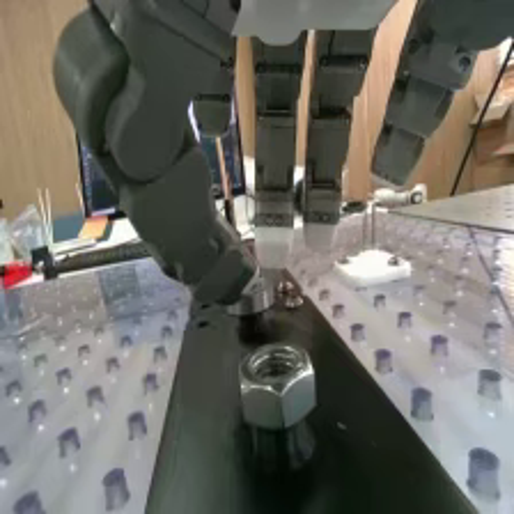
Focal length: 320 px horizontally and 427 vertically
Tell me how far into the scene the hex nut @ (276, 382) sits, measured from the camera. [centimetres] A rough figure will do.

8

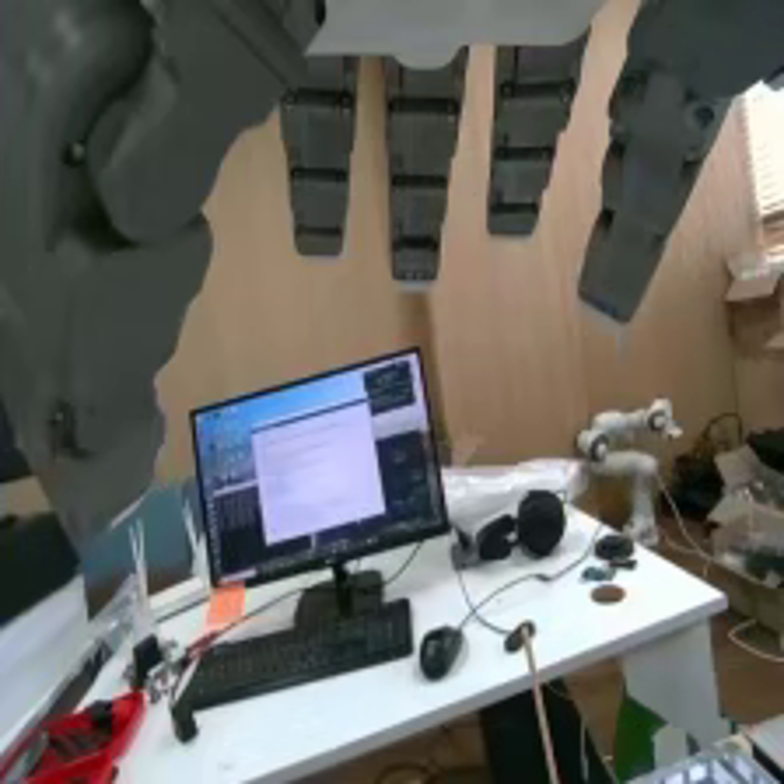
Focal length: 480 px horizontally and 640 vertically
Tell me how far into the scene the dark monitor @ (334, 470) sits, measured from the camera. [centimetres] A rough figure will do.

106

